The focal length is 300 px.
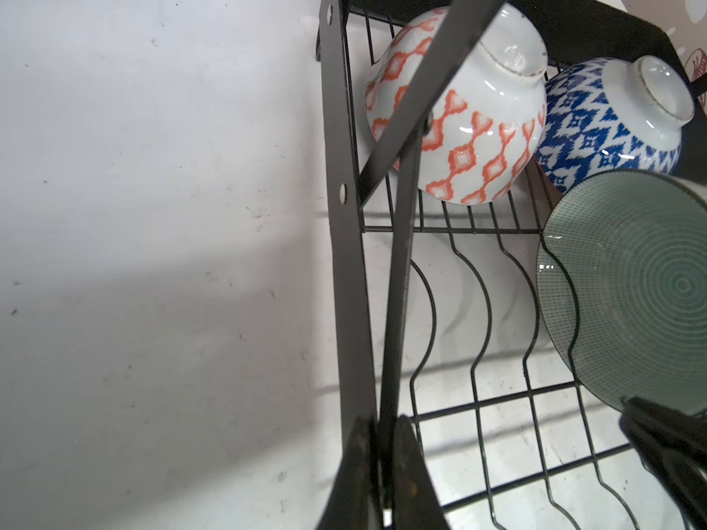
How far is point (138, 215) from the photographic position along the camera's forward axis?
0.152 meters

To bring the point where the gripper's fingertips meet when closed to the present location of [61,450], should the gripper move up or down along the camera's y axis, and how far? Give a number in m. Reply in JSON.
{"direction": "down", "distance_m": 0.018}

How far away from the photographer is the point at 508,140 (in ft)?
0.493

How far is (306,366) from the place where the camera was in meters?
0.151

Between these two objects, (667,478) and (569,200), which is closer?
(667,478)

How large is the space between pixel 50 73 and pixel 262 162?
0.352 ft

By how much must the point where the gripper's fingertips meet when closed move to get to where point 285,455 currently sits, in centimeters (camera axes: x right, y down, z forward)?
(-3.9, 3.3, 4.5)

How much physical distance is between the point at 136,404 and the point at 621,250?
25.0 centimetres

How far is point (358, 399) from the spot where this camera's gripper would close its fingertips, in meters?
0.010

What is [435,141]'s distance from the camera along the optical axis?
0.491 feet

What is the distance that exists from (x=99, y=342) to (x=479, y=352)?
0.183 metres

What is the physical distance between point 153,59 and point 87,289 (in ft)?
0.402

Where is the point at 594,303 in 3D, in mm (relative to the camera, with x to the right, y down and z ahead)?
(145, 21, 166)

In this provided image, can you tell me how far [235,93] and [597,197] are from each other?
216 millimetres

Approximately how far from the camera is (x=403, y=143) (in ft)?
0.284

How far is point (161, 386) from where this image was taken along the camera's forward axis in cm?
13.7

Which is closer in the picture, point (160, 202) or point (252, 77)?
point (160, 202)

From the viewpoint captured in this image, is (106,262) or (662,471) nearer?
(662,471)

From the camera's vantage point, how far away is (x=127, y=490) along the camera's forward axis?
0.127 meters

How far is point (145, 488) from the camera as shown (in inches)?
5.05

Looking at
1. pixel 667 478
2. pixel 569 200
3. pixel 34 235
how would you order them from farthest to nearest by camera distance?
pixel 569 200
pixel 34 235
pixel 667 478

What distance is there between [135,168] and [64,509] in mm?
136

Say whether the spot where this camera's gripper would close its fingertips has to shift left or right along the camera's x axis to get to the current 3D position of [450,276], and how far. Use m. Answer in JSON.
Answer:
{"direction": "right", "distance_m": 0.051}

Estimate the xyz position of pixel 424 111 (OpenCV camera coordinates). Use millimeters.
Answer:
(19, -38, 77)

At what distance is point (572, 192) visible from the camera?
0.164 m

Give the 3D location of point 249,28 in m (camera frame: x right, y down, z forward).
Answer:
(-0.065, -0.142, 0.193)

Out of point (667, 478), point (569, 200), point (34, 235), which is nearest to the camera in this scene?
point (667, 478)
